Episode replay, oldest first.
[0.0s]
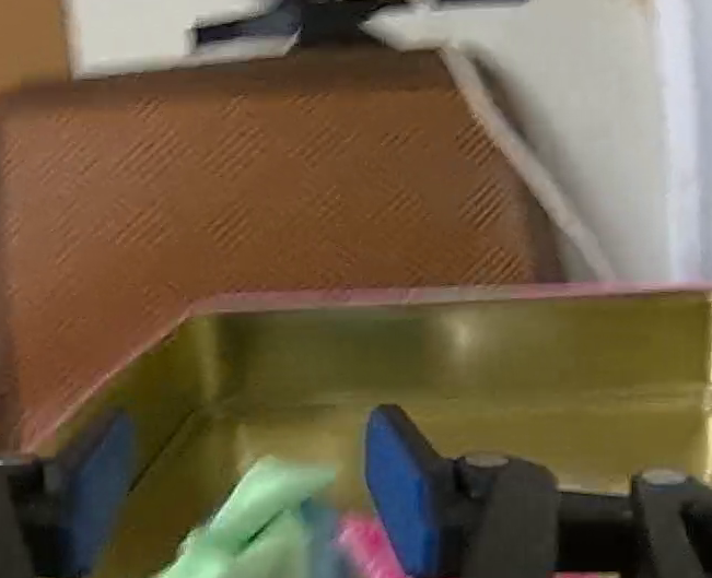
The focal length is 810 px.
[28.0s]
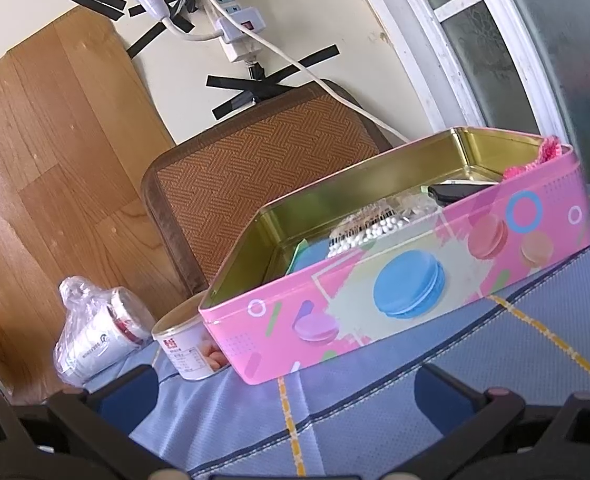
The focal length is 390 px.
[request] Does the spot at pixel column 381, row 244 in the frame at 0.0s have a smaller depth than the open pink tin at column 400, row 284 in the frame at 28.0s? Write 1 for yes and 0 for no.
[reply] 0
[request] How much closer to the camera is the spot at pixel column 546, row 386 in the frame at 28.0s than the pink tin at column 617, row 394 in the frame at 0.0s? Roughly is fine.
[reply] 288 mm.
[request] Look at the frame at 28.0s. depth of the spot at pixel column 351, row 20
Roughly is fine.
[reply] 599 mm.
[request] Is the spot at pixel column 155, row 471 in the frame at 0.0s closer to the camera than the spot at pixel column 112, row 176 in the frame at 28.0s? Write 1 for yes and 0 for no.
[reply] 1
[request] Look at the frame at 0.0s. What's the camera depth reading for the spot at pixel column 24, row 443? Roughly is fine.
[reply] 442 mm.
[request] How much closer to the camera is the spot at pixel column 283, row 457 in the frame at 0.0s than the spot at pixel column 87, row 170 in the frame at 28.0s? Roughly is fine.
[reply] 122 mm.
